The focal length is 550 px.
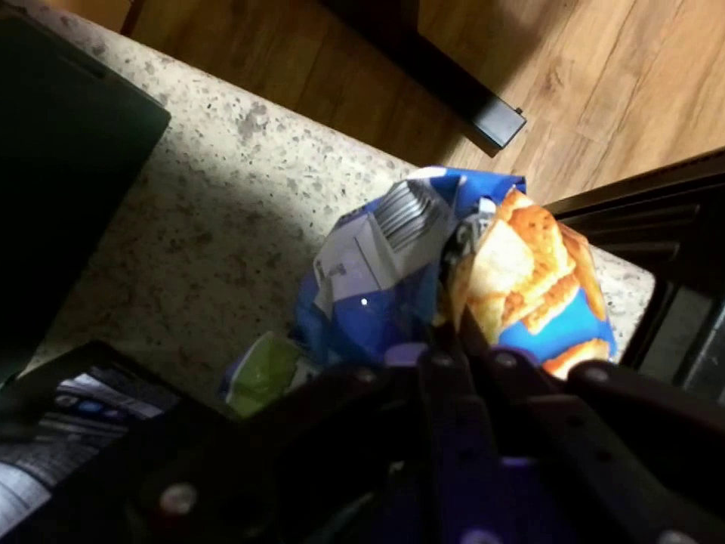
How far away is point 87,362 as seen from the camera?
28.6 cm

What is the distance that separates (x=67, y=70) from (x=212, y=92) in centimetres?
10.3

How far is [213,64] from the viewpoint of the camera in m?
1.152

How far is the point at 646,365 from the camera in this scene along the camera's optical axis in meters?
0.291

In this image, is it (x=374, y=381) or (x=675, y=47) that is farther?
(x=675, y=47)

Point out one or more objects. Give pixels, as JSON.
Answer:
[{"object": "blue snack pack", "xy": [380, 302]}]

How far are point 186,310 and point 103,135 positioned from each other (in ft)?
0.344

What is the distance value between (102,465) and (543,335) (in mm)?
171

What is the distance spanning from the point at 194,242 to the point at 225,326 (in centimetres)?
5.1

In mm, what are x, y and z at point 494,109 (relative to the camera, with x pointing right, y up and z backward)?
(252, 312, -1079)

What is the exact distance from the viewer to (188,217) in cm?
31.0

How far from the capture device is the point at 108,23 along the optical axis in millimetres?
1052

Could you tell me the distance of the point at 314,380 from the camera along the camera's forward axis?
0.386 ft

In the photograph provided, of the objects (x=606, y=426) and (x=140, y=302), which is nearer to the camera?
(x=606, y=426)

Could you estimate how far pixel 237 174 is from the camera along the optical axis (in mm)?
307

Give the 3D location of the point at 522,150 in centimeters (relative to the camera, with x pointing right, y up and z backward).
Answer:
(32.9, 25.1, -116.3)

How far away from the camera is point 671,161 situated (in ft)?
3.802

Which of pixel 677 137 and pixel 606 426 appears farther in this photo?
pixel 677 137
